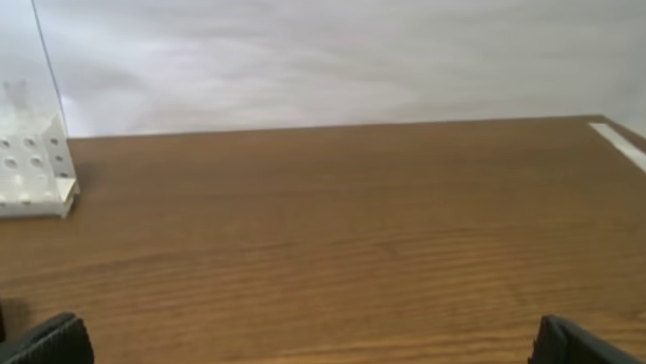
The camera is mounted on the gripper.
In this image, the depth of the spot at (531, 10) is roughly 62cm.
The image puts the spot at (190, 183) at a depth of 51cm.
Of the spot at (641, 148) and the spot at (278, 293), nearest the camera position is the spot at (278, 293).
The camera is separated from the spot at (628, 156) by 60cm.
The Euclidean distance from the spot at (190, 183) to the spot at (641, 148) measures 58cm.
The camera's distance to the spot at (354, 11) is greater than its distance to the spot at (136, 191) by 10cm.
